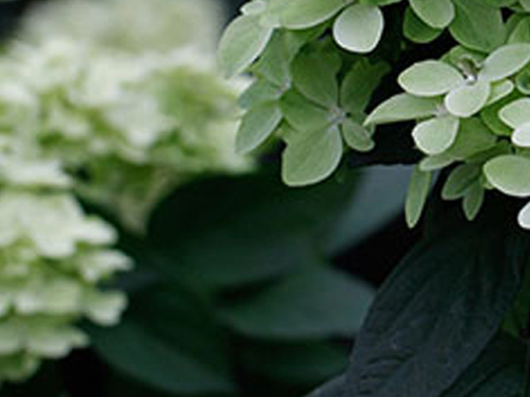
Prompt: So how far away from us is the green leaf at x=302, y=307 in this picture in mm? Leave out the unit.
Response: 875

Prompt: how far is it the green leaf at x=302, y=307 to the dark green leaf at x=244, y=227
Report lengths in mm. Leave out the unit.
Response: 32

